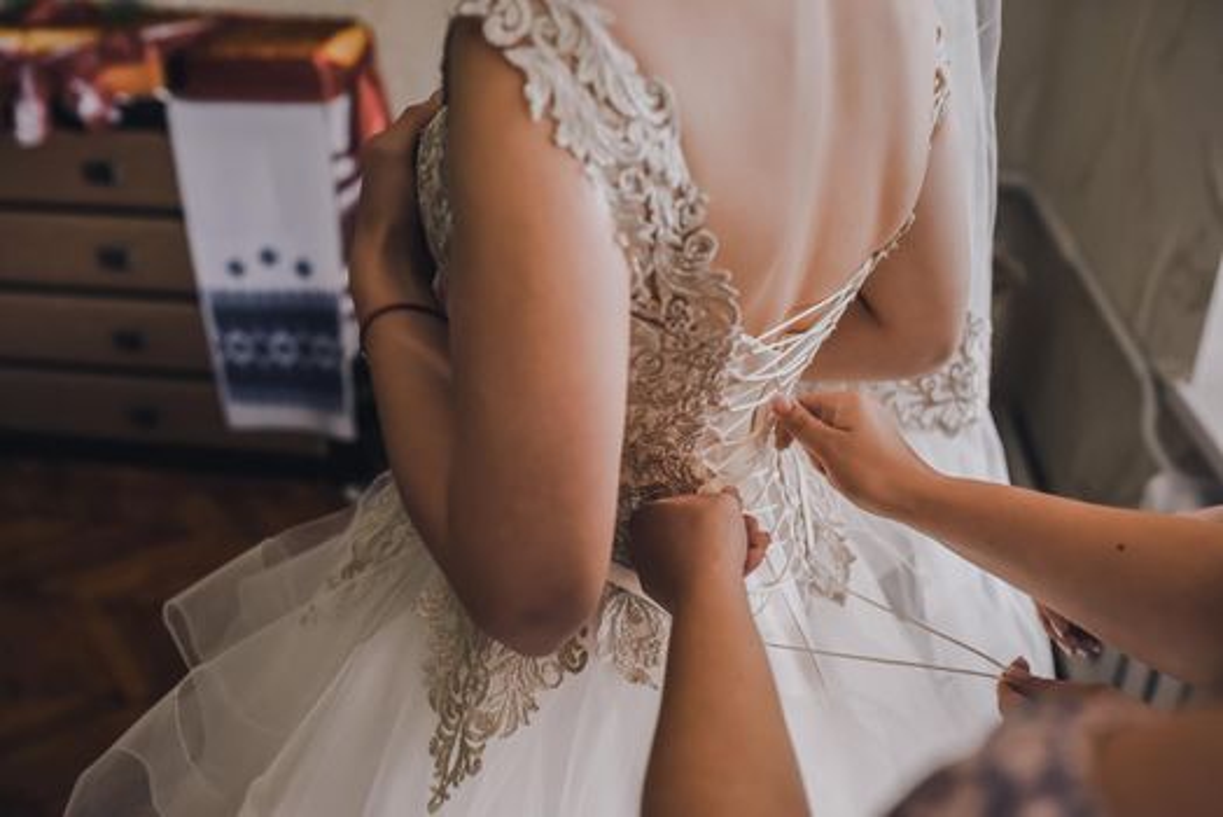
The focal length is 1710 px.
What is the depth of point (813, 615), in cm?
126.9
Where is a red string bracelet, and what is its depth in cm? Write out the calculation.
Location: (395, 309)
Opposite edges: (358, 332), (442, 311)
Span in the image = sqrt((442 - 358)^2 + (332 - 311)^2) = 87 px
True span ≈ 5.5 cm
Depth = focal length * true span / span in the image = 1710 * 5.5 / 87 = 108.1 cm
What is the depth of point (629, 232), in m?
0.944
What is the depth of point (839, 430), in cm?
119.0
